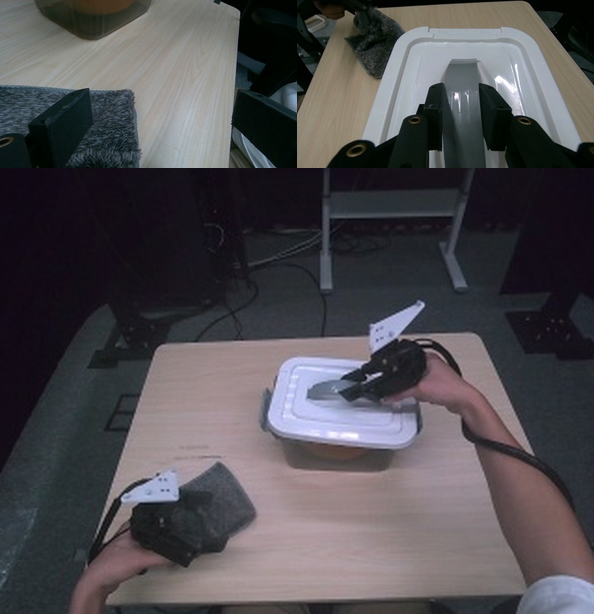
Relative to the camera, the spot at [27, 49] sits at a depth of 19.9 centimetres.
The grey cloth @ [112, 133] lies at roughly 12.9 centimetres from the camera.
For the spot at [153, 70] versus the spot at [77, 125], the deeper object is the spot at [153, 70].
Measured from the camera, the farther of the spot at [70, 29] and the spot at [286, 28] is the spot at [286, 28].
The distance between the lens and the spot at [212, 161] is 16.4 centimetres.
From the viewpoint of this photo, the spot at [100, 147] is 12.3 centimetres away.
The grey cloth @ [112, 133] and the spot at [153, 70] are 12.5 centimetres apart.
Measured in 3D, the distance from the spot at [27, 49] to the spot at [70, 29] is 6.7 centimetres.
